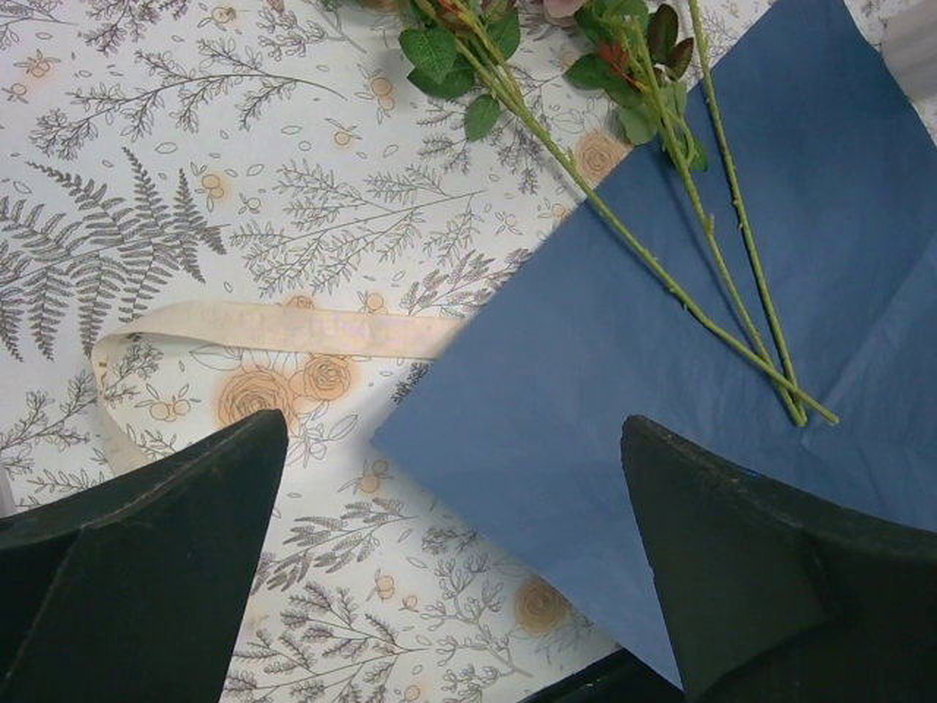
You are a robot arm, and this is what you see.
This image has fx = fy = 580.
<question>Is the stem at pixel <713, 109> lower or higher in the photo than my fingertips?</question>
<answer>Higher.</answer>
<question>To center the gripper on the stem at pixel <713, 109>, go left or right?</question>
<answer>Right.</answer>
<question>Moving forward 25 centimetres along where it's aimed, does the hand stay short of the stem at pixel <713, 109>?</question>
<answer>Yep.</answer>
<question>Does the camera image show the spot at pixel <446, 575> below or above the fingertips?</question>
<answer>Below.</answer>
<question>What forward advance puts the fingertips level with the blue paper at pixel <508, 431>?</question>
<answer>About 11.2 centimetres.</answer>
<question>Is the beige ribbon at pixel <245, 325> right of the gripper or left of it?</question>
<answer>Left.</answer>
